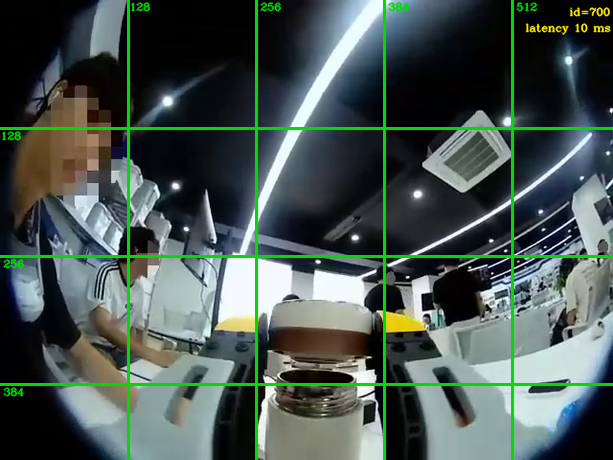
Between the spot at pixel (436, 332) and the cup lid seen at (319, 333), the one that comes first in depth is the cup lid seen at (319, 333).
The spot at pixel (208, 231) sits 0.96 meters from the camera.
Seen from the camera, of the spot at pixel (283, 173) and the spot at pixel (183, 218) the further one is the spot at pixel (183, 218).
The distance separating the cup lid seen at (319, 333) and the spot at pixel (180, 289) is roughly 4.58 meters.
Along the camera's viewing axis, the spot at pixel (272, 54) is 1.35 meters out.
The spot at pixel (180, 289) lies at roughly 3.37 meters from the camera.
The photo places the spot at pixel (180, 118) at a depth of 1.85 meters.
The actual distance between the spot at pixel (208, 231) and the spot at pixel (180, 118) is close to 1.97 meters.
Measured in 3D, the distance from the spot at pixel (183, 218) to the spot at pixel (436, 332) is 4.59 meters.
